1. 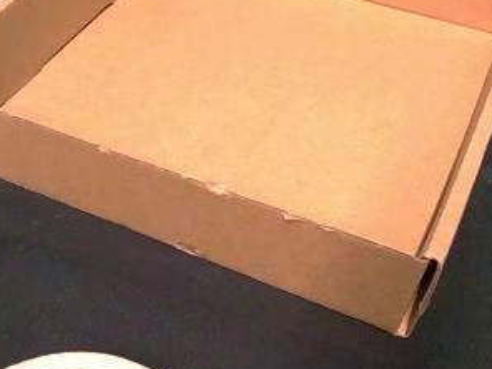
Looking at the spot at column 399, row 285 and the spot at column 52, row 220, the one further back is the spot at column 52, row 220.
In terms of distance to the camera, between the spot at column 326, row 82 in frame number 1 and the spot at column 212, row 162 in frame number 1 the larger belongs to the spot at column 326, row 82 in frame number 1.
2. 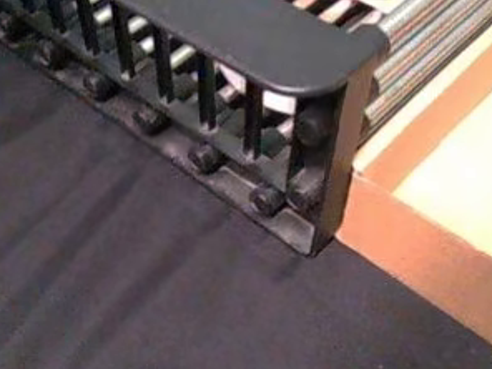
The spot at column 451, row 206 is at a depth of 25.4 cm.
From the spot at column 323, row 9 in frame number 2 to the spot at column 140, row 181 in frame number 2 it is 13.2 cm.
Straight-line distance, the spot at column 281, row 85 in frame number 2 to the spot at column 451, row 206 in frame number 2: 11.4 cm.
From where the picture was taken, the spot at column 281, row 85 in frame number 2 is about 17.0 cm away.
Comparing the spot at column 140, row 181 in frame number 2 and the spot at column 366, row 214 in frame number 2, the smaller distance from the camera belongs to the spot at column 366, row 214 in frame number 2.
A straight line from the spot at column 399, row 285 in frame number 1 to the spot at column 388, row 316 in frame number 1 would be 1.7 cm long.
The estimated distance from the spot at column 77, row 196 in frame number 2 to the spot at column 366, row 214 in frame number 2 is 11.3 cm.
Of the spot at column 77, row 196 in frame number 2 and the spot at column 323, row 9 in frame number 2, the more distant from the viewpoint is the spot at column 323, row 9 in frame number 2.
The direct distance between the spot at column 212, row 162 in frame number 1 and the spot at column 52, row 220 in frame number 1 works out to 6.8 cm.
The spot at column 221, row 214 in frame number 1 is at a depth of 21.2 cm.
